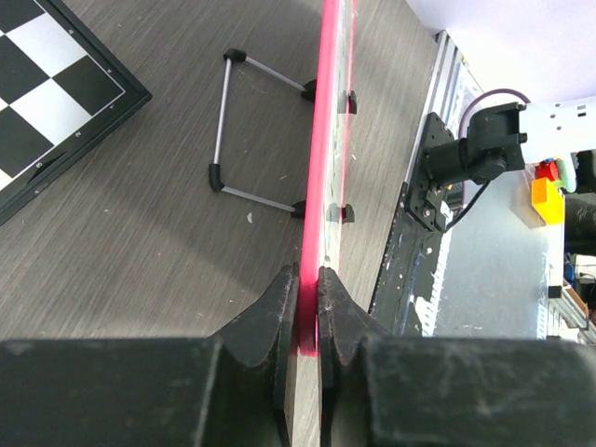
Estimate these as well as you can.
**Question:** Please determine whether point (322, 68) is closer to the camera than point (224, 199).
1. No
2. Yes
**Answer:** 2

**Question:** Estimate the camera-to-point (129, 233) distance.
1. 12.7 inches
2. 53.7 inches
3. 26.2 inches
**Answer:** 1

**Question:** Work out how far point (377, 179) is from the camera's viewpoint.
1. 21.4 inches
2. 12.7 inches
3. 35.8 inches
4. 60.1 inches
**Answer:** 1

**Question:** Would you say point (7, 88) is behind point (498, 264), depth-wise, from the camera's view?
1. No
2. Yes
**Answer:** 1

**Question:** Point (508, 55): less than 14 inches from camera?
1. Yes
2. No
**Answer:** 2

